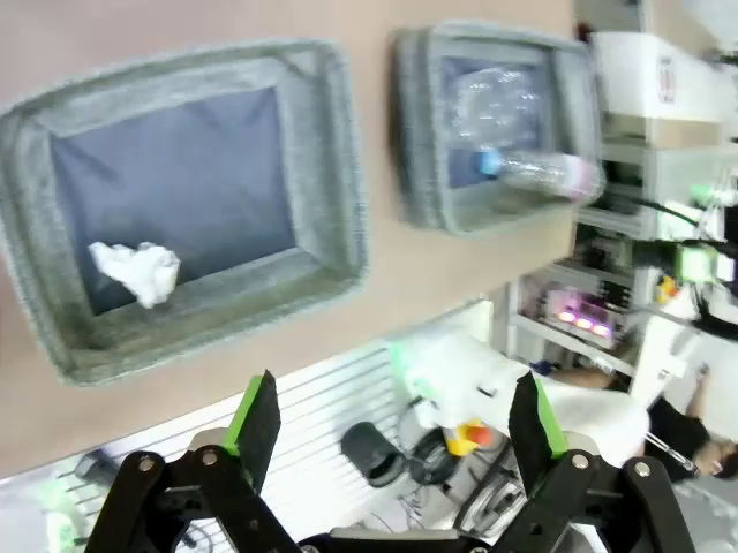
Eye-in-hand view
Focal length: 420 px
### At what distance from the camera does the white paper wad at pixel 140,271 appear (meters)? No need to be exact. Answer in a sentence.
The z-distance from the camera to the white paper wad at pixel 140,271 is 0.32 m.

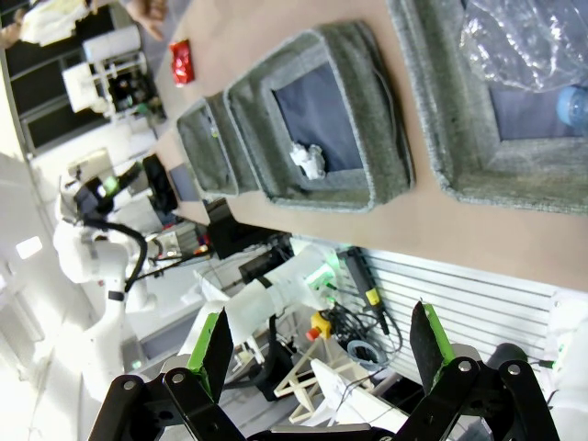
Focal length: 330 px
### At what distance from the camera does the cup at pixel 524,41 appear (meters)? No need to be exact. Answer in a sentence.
The z-distance from the camera to the cup at pixel 524,41 is 0.20 m.

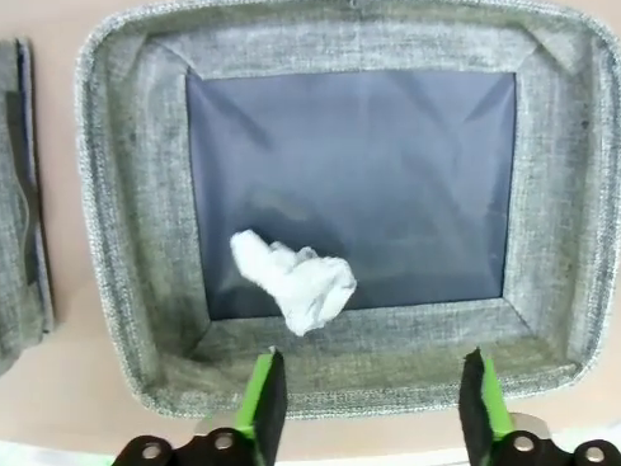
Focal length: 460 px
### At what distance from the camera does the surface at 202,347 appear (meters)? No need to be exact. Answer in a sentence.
The z-distance from the camera to the surface at 202,347 is 0.30 m.

